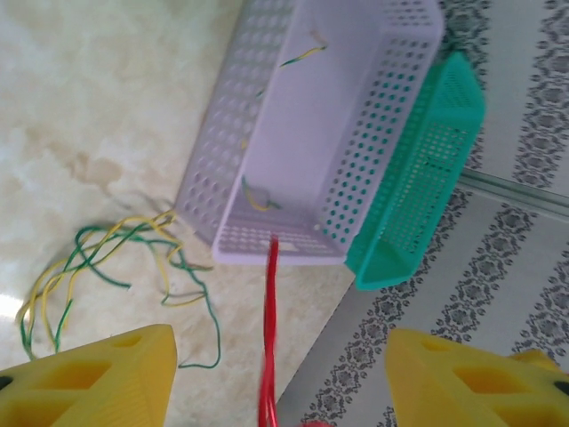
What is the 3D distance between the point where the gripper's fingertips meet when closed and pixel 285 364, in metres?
0.633

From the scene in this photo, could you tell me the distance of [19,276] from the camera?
0.270 m

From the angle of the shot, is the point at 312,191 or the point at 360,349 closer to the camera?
the point at 312,191

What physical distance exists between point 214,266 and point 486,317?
0.576 m

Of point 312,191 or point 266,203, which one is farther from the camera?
point 312,191

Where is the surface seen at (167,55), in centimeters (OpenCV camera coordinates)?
(-9.2, -13.3, 28.8)

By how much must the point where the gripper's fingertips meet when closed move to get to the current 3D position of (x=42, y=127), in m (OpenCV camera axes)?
(-0.167, -0.097, 0.150)

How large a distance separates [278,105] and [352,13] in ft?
0.512

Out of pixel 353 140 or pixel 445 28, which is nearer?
pixel 353 140

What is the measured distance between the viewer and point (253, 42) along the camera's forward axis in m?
0.298

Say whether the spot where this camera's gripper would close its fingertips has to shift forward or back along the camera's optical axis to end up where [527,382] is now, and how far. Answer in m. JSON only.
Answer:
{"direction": "back", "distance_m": 0.029}

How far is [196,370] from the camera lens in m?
0.478

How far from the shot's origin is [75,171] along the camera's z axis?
27.1 centimetres

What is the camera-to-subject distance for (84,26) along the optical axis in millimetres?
239

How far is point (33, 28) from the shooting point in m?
0.220

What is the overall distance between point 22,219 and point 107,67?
0.129 meters

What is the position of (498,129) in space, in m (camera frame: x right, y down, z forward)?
(0.413, -0.163, 0.650)

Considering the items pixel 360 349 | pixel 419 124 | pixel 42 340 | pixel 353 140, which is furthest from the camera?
pixel 360 349

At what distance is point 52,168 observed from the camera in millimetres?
258

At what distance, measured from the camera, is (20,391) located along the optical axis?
0.060 meters

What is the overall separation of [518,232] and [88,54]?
32.21 inches

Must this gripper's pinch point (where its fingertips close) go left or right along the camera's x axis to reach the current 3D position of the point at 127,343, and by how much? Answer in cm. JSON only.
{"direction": "left", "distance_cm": 3.5}

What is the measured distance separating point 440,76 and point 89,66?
1.310ft

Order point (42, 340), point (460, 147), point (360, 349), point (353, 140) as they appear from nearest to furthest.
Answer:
point (42, 340) < point (353, 140) < point (460, 147) < point (360, 349)

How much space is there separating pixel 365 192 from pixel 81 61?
14.10 inches

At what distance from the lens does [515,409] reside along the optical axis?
5.9 cm

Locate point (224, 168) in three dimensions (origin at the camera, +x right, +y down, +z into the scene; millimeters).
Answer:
(-47, -41, 303)
